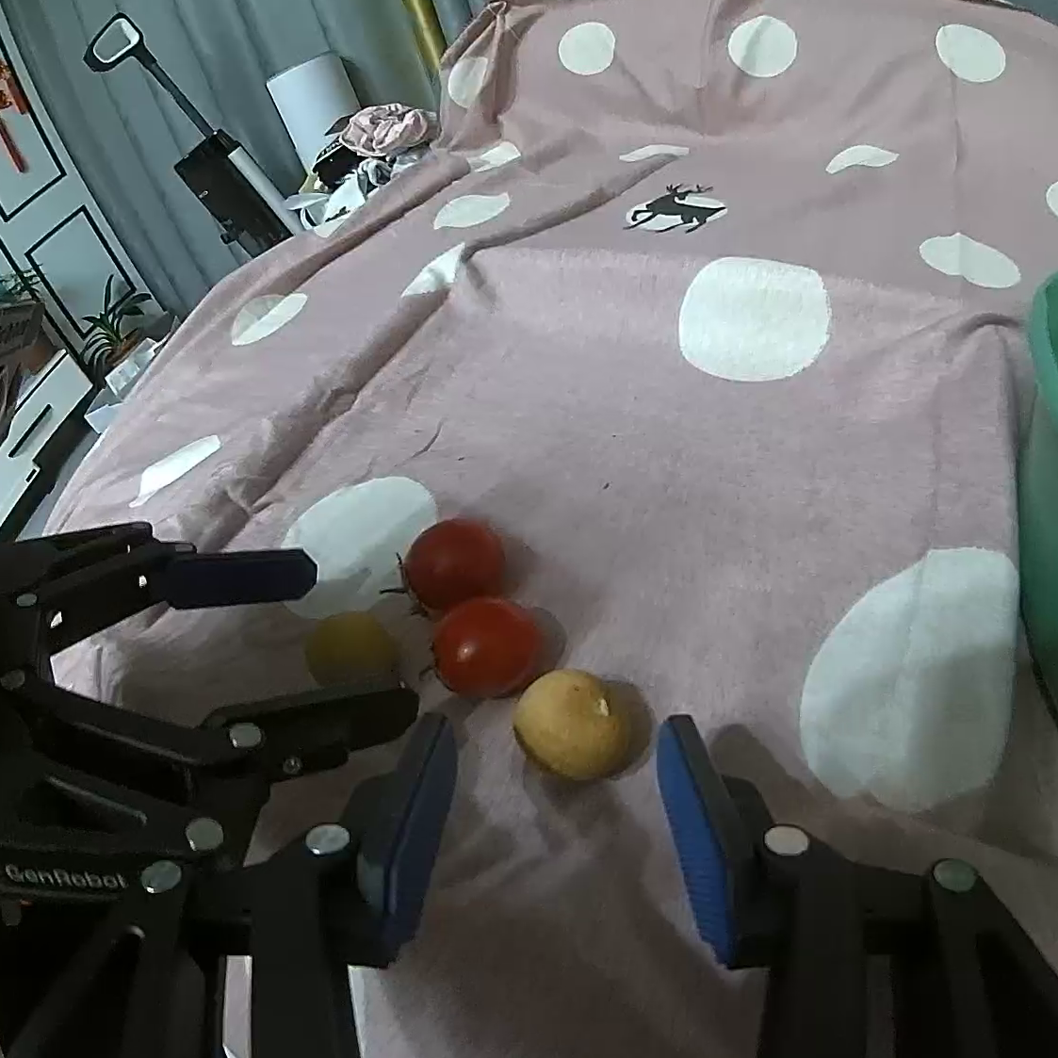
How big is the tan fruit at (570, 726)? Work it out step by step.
Real span ≈ 2.8 cm
Edge pixels: (537, 680), (606, 775)
Span in pixels = sqrt((606 - 537)^2 + (775 - 680)^2) = 117 px
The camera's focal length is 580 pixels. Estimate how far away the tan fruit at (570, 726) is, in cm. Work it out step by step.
Depth = focal length * real span / span in pixels = 580 * 2.8 / 117 = 13.9 cm
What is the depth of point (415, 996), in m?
0.087
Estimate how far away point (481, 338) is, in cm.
27.3
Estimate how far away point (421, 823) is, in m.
0.085
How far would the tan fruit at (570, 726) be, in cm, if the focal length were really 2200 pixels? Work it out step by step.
Depth = focal length * real span / span in pixels = 2200 * 2.8 / 117 = 52.6 cm
